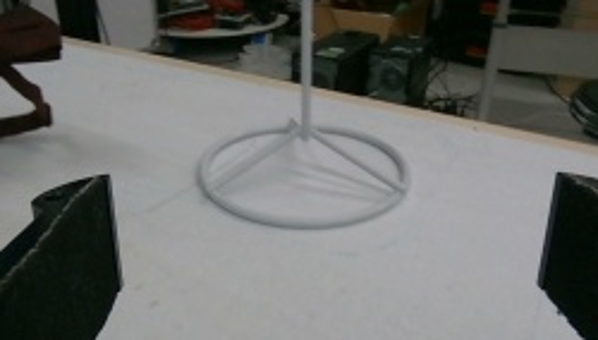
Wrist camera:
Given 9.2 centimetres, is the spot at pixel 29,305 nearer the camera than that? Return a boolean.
true
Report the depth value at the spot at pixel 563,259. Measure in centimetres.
9.8 centimetres
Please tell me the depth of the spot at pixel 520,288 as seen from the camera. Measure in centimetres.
24.7 centimetres
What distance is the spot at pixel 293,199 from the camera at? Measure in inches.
12.3 inches
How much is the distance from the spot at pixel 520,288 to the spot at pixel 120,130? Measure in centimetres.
29.6 centimetres
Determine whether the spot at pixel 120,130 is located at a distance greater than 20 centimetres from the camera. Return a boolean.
true
